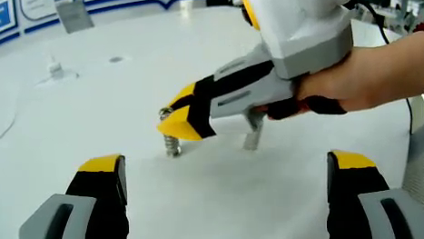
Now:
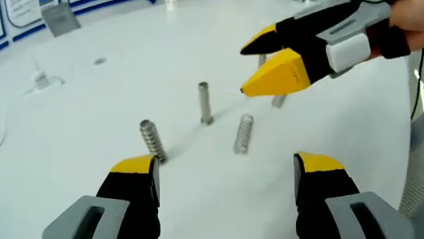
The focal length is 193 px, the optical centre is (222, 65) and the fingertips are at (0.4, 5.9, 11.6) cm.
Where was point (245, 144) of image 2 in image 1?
[254, 142]
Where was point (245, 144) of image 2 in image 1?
[254, 142]
